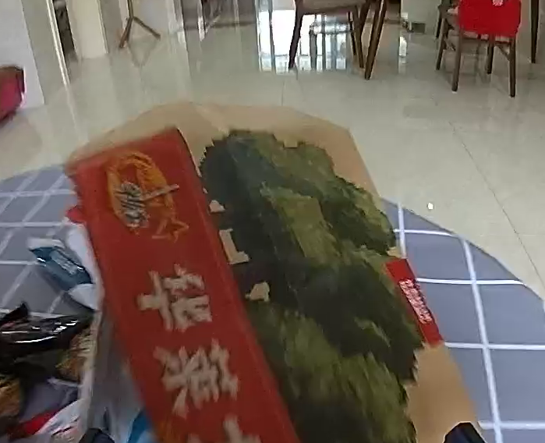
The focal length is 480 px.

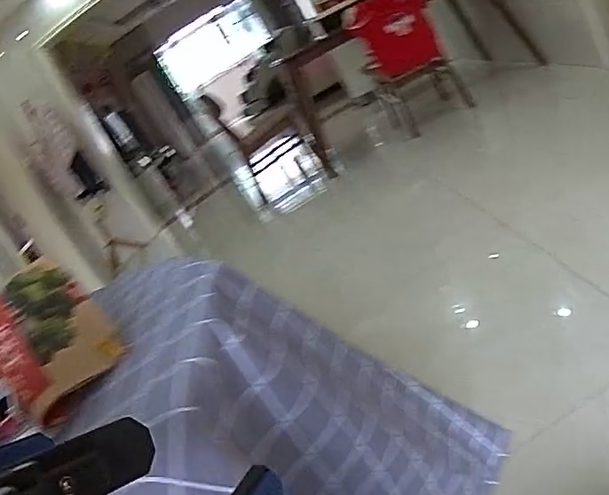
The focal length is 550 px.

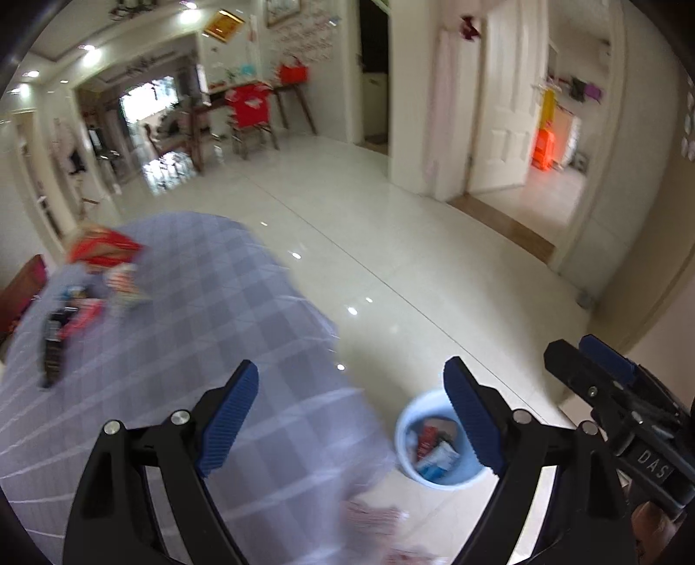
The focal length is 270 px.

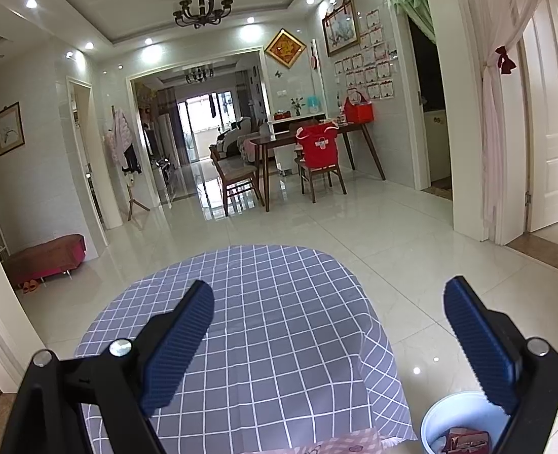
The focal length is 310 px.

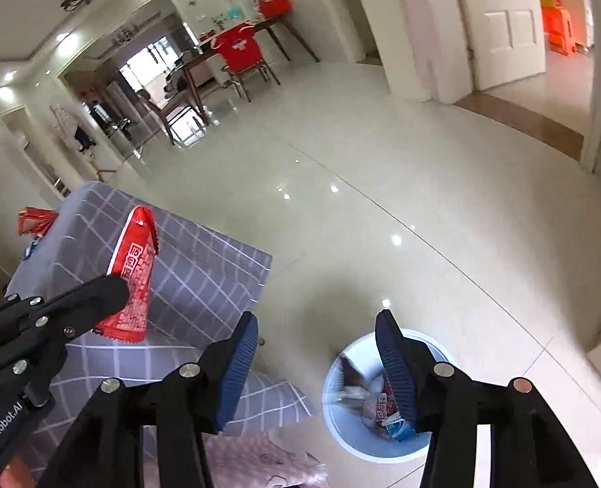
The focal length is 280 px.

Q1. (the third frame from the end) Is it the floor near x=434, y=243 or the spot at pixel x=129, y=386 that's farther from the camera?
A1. The floor near x=434, y=243 sits farther back.

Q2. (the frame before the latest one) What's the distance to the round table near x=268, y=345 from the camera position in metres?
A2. Its depth is about 0.40 metres.

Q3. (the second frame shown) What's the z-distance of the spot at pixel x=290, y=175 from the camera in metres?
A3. Looks like 3.52 metres.

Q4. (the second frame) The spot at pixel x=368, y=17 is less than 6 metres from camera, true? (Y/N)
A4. Y

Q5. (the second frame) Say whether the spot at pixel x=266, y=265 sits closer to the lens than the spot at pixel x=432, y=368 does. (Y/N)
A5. N

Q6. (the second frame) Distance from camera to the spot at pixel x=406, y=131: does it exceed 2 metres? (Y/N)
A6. Y

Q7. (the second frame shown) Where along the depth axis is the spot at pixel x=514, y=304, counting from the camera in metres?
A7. The camera is 1.23 metres from the spot at pixel x=514, y=304.

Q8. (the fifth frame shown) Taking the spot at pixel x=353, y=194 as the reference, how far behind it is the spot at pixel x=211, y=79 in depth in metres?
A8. The spot at pixel x=211, y=79 is 2.63 metres farther back.

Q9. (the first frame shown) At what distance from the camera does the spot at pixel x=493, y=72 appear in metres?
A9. Estimated at 2.71 metres.

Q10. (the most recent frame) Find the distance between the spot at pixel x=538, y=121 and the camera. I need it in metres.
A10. That's 0.89 metres.

